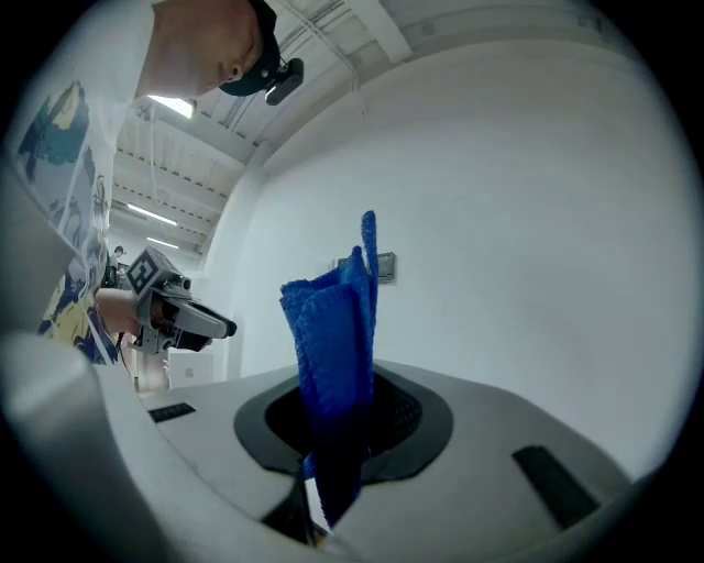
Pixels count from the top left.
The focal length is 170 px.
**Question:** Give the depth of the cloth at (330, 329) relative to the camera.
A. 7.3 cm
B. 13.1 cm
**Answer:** A

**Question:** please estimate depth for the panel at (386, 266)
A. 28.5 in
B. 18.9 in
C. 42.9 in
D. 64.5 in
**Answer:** B

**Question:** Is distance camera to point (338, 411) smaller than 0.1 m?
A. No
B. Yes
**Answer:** B

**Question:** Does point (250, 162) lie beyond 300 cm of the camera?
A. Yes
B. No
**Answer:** B

